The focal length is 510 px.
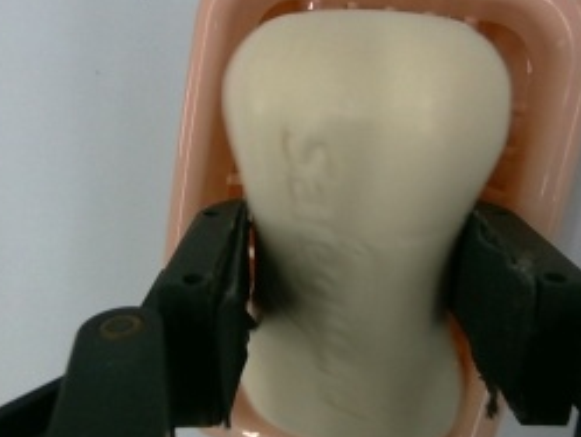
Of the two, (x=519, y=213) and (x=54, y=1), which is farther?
(x=54, y=1)

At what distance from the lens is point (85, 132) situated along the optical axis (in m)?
0.17

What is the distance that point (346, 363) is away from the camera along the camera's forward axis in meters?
0.09

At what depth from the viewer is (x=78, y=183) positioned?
175 mm

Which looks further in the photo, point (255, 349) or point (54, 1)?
point (54, 1)

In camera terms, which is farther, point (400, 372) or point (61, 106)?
point (61, 106)

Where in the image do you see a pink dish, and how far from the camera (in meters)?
[563, 36], 0.089 meters

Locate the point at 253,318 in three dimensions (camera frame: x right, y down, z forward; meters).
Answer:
(-0.007, 0.018, 0.091)

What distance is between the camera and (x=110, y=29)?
16.1cm

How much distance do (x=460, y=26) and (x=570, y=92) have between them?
0.94 inches

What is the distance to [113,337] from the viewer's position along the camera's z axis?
0.220ft

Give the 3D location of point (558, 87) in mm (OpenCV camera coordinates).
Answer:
(50, -24, 92)

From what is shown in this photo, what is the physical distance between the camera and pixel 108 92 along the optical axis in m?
0.17

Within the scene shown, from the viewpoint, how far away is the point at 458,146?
74mm

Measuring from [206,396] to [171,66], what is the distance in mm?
111

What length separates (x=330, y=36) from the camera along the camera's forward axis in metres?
0.08

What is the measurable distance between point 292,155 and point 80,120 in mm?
120
